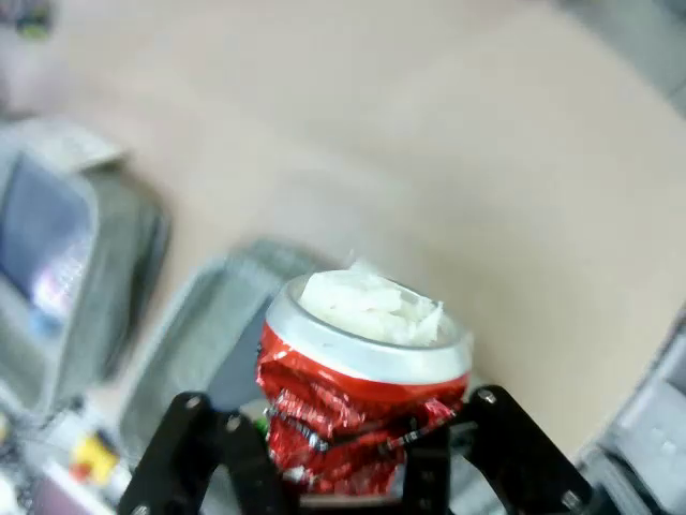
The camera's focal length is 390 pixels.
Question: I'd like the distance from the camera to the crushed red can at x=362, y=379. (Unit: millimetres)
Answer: about 94 millimetres

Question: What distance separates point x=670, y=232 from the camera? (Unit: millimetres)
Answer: about 265 millimetres

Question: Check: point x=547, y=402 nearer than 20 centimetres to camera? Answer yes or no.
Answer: no

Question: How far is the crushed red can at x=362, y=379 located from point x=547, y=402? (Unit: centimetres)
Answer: about 29.2 centimetres

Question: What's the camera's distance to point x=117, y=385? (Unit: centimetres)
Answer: about 36.3 centimetres

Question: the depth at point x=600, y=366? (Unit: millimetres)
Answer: about 292 millimetres

